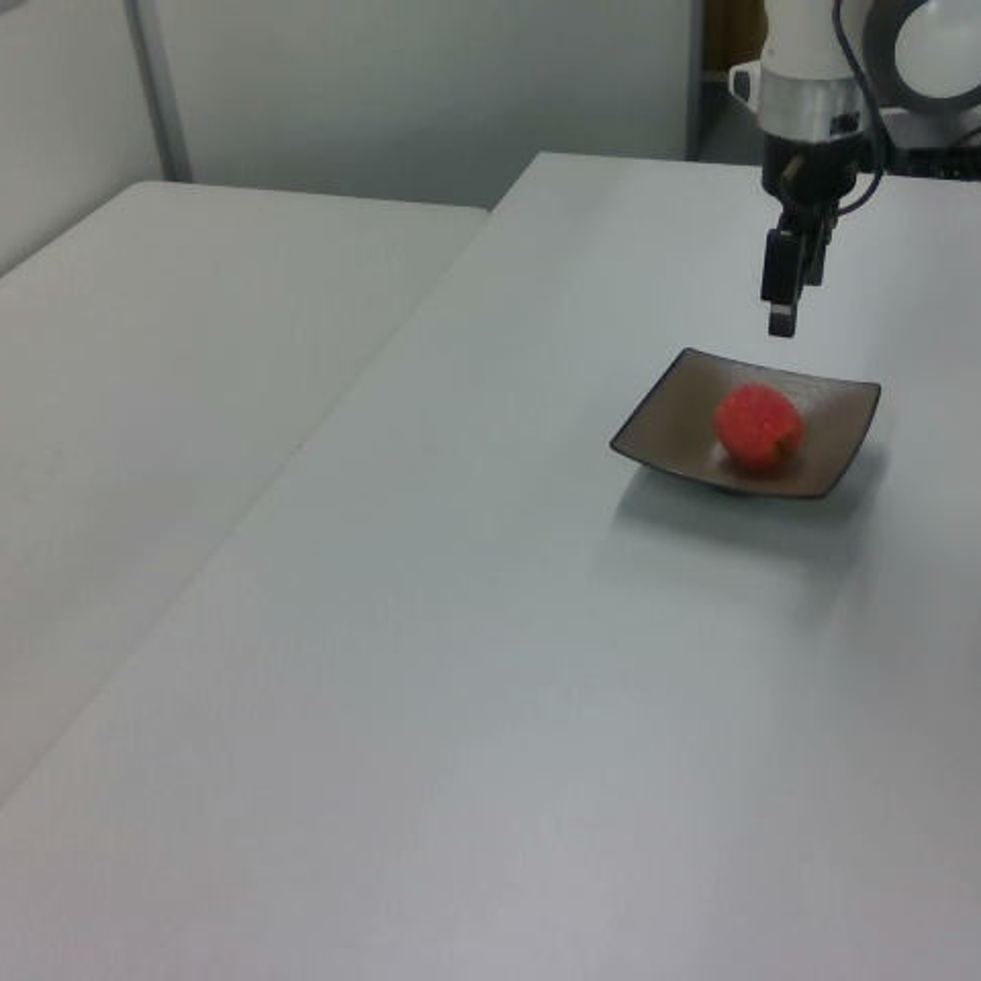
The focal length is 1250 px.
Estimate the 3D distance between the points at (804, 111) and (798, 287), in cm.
14.5
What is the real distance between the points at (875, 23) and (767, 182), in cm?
19.1
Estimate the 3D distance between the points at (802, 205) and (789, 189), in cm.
1.6
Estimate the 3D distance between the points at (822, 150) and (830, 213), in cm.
7.7
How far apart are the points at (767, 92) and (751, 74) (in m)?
0.043
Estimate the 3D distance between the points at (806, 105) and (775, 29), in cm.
6.0
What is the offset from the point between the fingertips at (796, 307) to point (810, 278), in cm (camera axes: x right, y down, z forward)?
2.0, -2.9, 2.6
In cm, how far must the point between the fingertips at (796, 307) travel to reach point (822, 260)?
5.1
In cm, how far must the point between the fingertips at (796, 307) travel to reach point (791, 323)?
5.2
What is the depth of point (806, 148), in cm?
99.9
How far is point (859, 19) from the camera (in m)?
0.896
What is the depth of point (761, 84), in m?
0.961
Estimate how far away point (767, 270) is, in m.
1.001
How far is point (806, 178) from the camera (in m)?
0.978
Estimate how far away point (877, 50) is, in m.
0.827
